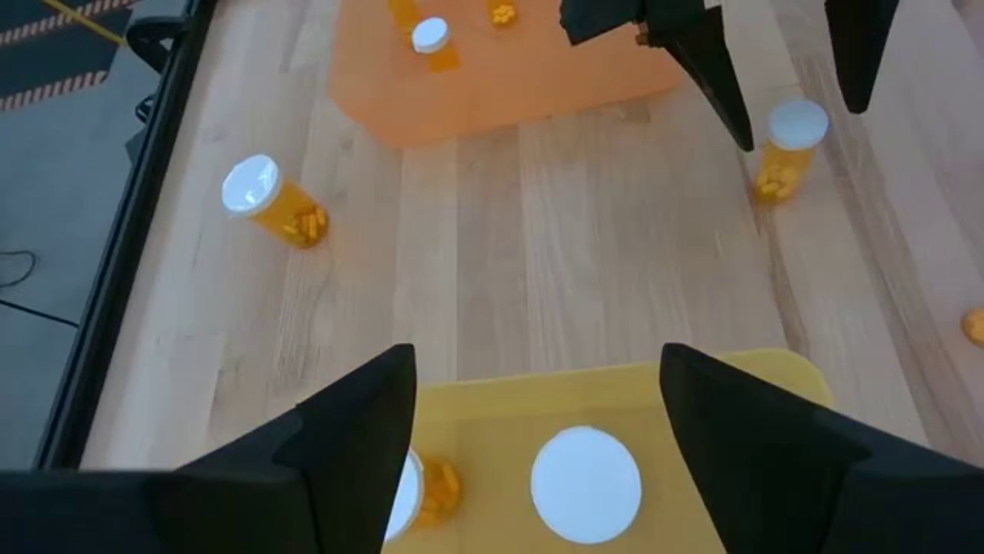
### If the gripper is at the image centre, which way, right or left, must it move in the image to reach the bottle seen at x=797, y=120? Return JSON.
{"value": "right"}

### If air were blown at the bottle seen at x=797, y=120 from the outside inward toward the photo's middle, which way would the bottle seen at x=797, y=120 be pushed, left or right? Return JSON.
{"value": "left"}

